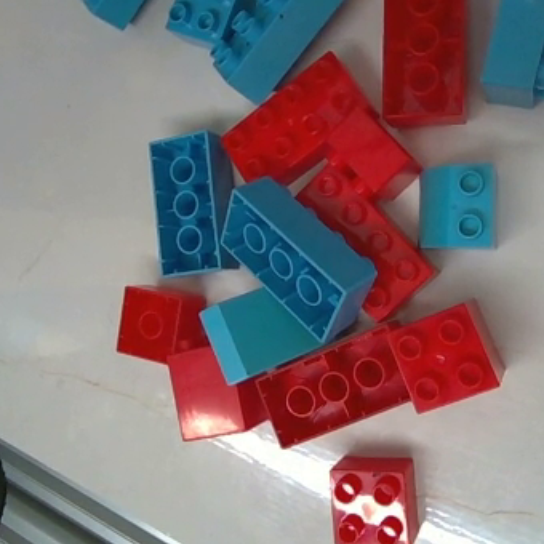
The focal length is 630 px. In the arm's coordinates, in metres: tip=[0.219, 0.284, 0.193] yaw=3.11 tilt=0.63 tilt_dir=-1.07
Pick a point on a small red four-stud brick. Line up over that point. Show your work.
Small red four-stud brick: at (373, 503)
Spot straight below the gripper: (440, 359)
Offset right in the picture: about -0.030 m
Offset up in the picture: about -0.061 m
Picture right, in the arm's axes = (cos(yaw), sin(yaw)) = (cos(3.11), sin(3.11)) = (-1.000, 0.032)
Picture up, in the arm's axes = (-sin(yaw), cos(yaw)) = (-0.032, -1.000)
Move = offset right * picture right + offset up * picture up = -0.030 * (-1.000, 0.032) + (-0.061) * (-0.032, -1.000) = (0.032, 0.060) m
Target = tip + move = (0.219, 0.284) + (0.032, 0.060) = (0.251, 0.344) m
Distance to move = sqrt(0.032^2 + 0.060^2) = 0.068 m
Lined up before moving (within 0.02 m)? 0.068 >= 0.02, so no
